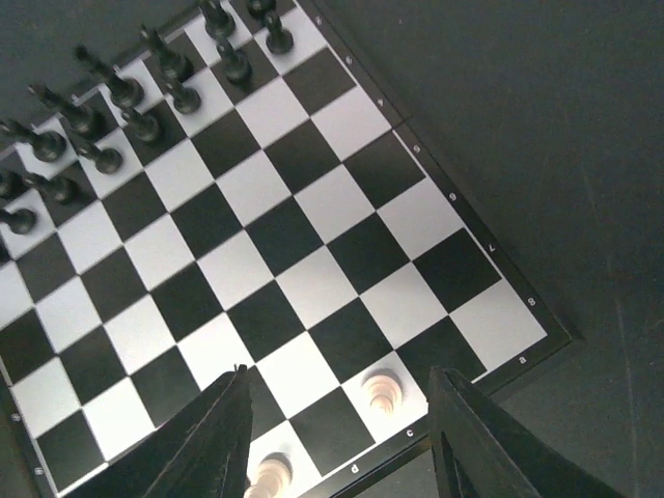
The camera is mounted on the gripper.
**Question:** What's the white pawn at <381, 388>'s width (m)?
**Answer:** 0.016m.

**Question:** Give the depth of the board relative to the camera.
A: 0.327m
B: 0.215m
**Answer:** B

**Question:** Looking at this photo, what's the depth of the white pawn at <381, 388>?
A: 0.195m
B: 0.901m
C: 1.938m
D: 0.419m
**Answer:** A

